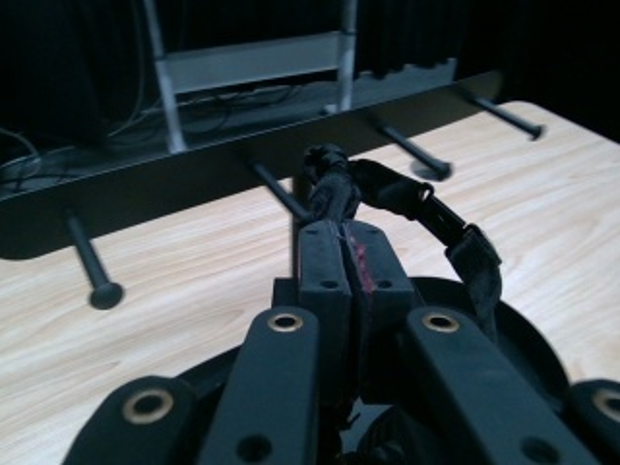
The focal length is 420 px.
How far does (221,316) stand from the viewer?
1.094 feet

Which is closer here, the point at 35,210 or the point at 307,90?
the point at 35,210

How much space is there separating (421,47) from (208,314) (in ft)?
7.42

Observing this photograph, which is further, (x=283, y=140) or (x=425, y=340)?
(x=283, y=140)

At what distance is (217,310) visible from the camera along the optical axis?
0.34 meters

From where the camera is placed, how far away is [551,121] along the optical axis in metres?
0.59

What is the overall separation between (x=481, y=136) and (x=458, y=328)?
540 mm

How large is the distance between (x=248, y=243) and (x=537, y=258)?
0.874ft

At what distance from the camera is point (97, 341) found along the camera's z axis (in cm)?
31.1

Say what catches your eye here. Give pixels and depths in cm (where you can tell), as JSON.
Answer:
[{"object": "rack", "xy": [177, 179], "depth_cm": 14.4}, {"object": "strap", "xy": [427, 208]}]

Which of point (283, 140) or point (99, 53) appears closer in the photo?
point (283, 140)

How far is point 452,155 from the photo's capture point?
518mm

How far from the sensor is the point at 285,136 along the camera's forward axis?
159mm

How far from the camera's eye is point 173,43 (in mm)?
1599

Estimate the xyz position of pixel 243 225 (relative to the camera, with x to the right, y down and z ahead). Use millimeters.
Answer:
(-66, -7, 413)

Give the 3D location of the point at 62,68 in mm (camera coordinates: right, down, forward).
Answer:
(-712, -472, 1181)

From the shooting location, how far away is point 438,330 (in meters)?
0.07

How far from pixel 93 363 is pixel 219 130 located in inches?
62.47
